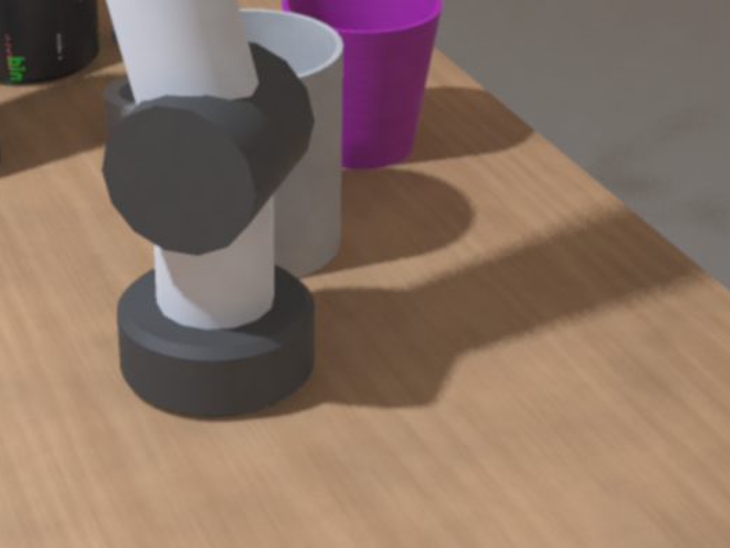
Please tell me the depth of the cup located at x=376, y=57 as seen from the camera. I need it in metres. 0.877
Give me the range from the camera to the spot at pixel x=534, y=198. I need it in metres. 0.894
The spot at pixel x=438, y=60 or the spot at pixel x=174, y=294, which one's closer? spot at pixel x=174, y=294
how far is the cup located at x=376, y=57 from the spot at pixel x=463, y=404 in real life
I need it in metres. 0.225
What distance separates the spot at pixel x=438, y=60 from the spot at pixel x=547, y=224? I need it in metres. 0.214
Which lies at a shorter distance from the camera: the spot at pixel x=252, y=205 or the spot at pixel x=547, y=224? spot at pixel x=252, y=205
What distance is the spot at pixel x=188, y=175 from the camera at? I need it in metres. 0.664
How distant is the spot at pixel x=188, y=175 from the spot at pixel x=534, y=198? I need it in metres. 0.279
